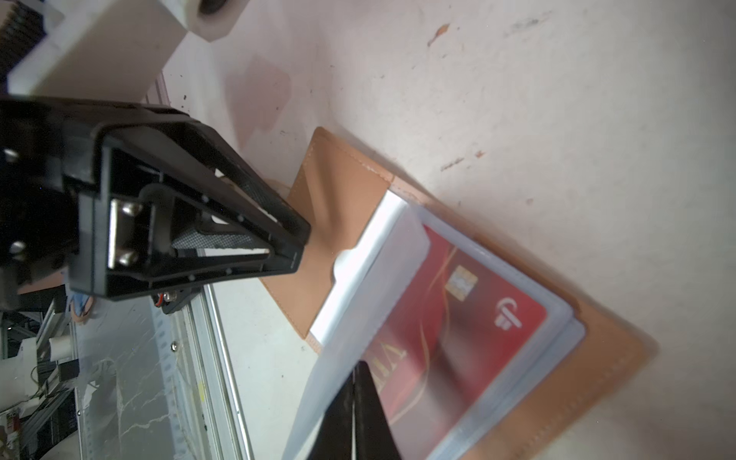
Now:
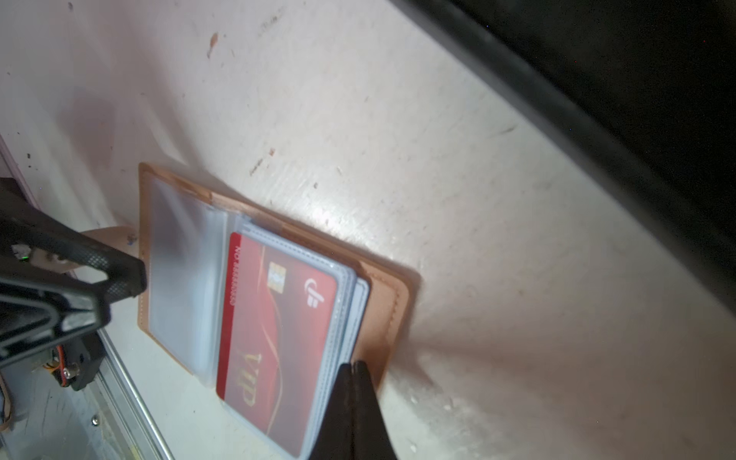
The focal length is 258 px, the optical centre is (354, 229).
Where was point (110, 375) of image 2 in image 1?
[200, 311]
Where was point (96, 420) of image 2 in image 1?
[174, 346]
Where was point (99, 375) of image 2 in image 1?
[188, 307]
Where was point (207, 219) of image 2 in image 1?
[384, 200]
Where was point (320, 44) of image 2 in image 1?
[593, 56]
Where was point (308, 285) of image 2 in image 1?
[504, 305]
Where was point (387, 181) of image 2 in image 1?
[641, 221]
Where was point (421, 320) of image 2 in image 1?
[636, 385]
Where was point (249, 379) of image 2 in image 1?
[381, 369]
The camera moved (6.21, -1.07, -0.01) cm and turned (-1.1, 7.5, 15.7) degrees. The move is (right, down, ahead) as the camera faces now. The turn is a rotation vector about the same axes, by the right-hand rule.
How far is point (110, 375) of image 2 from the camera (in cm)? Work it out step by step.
In image 1: (200, 311)
Lens distortion: small, but non-square pixels can throw off triangulation
Depth ~ 22.1 cm
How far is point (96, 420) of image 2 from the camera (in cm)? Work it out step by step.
In image 1: (174, 346)
Lens distortion: small, but non-square pixels can throw off triangulation
Depth ~ 23.5 cm
